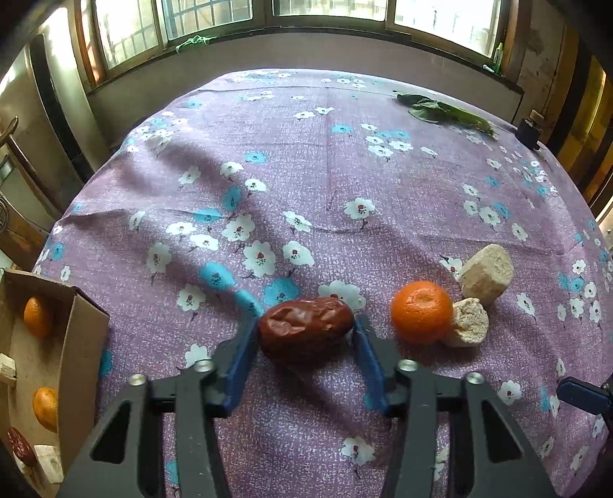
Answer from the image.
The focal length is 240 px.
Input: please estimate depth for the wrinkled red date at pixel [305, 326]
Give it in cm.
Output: 9.9 centimeters
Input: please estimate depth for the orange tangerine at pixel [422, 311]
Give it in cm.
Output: 10.5 centimeters
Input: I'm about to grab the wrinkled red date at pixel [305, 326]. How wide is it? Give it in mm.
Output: 29 millimeters
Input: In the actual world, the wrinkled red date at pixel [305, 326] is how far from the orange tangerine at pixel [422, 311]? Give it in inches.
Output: 2.3 inches
